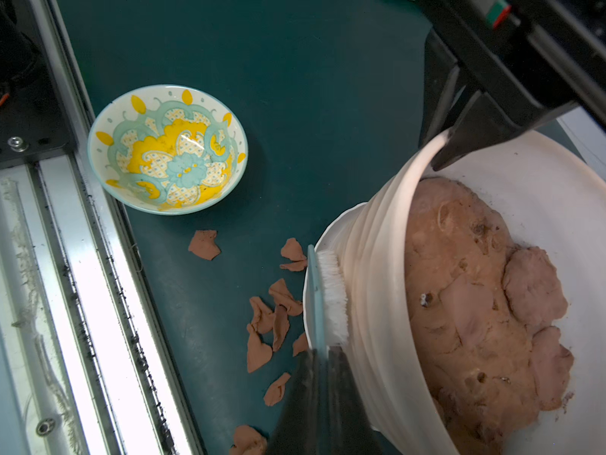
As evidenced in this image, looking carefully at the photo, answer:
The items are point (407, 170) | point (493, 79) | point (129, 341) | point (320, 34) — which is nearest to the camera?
point (493, 79)

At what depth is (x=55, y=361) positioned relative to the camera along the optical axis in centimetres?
21.6

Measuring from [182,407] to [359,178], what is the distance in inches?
11.60

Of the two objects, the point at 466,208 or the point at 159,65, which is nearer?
the point at 466,208

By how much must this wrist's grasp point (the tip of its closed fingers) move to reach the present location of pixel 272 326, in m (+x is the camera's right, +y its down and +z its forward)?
(-0.034, 0.042, 0.160)

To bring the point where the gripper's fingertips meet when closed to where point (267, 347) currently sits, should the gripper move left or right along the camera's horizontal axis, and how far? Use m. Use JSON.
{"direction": "left", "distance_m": 0.039}

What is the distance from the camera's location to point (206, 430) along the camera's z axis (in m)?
0.226

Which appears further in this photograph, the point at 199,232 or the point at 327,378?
the point at 199,232

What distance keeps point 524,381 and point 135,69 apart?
0.464 m

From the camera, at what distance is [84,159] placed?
267 mm

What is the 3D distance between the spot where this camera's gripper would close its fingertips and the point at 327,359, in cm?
1.8

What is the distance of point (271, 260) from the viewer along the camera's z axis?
0.282 m

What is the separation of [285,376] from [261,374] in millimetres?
23

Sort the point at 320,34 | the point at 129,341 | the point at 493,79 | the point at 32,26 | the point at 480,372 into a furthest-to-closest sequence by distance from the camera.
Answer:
the point at 320,34 > the point at 32,26 > the point at 129,341 > the point at 480,372 > the point at 493,79

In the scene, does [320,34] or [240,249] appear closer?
[240,249]

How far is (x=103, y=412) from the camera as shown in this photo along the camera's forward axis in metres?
0.214

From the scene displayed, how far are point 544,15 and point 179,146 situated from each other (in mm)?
300

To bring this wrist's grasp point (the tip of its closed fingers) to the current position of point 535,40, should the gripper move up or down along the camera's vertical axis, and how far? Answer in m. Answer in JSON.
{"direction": "up", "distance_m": 0.111}

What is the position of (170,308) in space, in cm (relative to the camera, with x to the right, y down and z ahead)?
(-12.4, 7.1, 24.8)

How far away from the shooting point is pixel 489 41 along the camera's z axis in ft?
0.319

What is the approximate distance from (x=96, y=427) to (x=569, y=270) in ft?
1.258

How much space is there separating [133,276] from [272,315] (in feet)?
0.442

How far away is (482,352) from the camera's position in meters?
0.163

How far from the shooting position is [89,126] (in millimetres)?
280

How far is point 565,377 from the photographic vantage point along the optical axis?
0.546ft

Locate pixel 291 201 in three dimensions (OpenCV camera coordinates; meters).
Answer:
(-0.013, -0.029, 0.307)

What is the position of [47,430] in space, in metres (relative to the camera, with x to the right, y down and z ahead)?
(-0.188, 0.140, 0.200)
